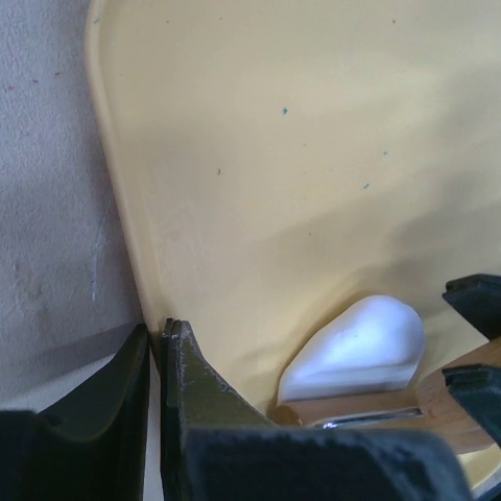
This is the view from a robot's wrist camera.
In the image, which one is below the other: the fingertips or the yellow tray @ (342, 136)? In the image, the fingertips are below the yellow tray @ (342, 136).
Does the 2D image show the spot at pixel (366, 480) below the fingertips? Yes.
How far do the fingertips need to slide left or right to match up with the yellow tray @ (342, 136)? Lining my fingers up with the yellow tray takes a sideways move of 63 mm to the right.
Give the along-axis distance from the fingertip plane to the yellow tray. Counting only the direction the gripper points, the yellow tray is ahead of the jaw tips by 56 mm.
